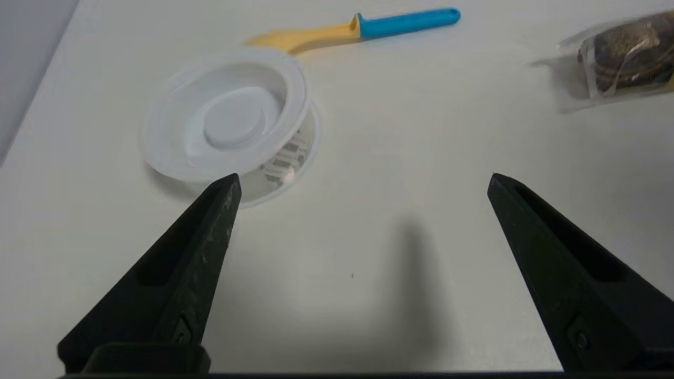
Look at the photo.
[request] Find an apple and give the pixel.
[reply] I can't tell, because I don't see any apple.
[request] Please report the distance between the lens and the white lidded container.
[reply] 20.7cm.
